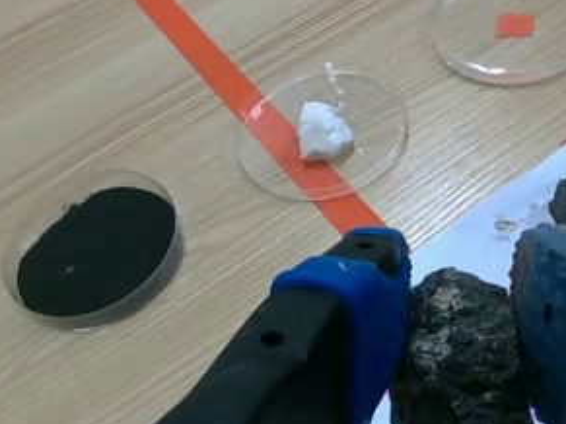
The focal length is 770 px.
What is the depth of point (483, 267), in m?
0.351
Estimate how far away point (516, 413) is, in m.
0.135
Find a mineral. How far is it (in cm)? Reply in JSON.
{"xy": [463, 374], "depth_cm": 13.6}
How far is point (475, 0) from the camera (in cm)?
45.4
